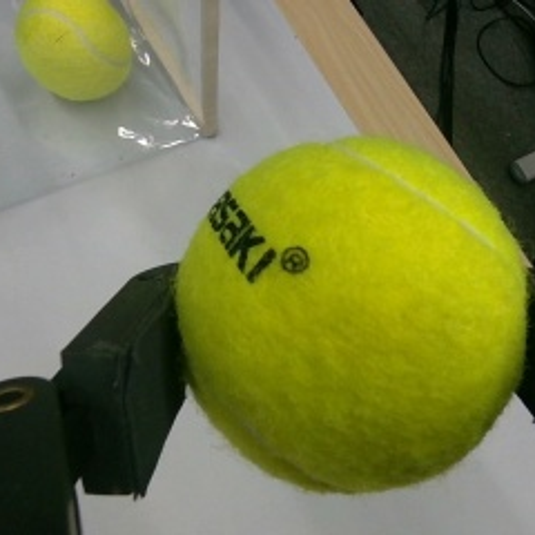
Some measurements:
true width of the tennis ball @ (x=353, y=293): 2.3 inches.
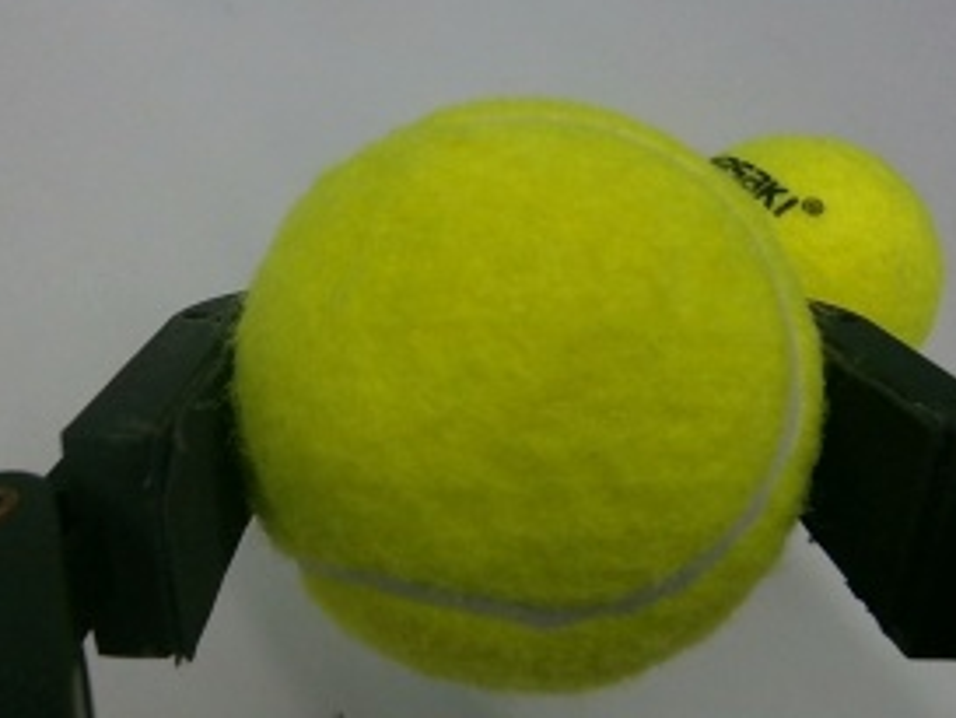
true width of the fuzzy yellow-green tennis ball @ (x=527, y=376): 2.3 inches.
